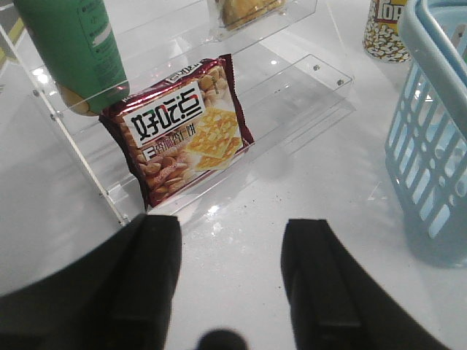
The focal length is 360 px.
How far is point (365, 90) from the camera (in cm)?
51.9
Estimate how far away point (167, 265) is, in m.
0.090
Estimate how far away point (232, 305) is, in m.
0.334
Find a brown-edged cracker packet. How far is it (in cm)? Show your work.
Position in the image: (179, 130)
Edge pixels: (126, 159), (238, 100)
Apparent size = sqrt((238 - 126)^2 + (159 - 100)^2) = 127 px
Physical size: about 13.6 cm
Distance from the camera = focal length * physical size / apparent size = 360 * 13.6 / 127 = 38.6 cm
